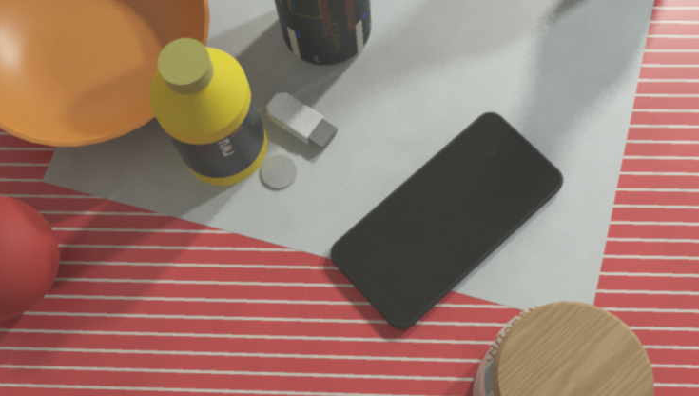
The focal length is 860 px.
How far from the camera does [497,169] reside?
23.15 inches

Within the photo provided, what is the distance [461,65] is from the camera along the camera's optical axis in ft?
2.050

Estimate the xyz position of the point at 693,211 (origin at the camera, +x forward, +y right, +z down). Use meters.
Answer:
(0.580, 0.232, 0.009)

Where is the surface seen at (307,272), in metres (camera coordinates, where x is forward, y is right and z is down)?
(0.580, -0.028, 0.050)

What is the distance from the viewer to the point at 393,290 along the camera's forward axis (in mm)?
564

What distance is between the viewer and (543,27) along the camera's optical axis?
631mm

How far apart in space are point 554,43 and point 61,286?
38.7 centimetres

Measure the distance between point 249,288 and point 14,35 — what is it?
261 mm

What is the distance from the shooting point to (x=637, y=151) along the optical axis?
59.6cm

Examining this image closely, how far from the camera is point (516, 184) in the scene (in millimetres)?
584

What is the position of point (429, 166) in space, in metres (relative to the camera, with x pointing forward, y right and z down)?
(0.592, 0.055, -0.022)

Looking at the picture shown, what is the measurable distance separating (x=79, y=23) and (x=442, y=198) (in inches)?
11.96

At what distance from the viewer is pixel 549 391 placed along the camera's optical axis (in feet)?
1.468

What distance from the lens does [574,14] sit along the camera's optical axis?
633 millimetres

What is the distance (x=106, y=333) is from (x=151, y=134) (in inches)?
5.67

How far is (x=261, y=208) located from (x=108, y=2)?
205 mm

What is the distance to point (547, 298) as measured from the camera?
566 millimetres
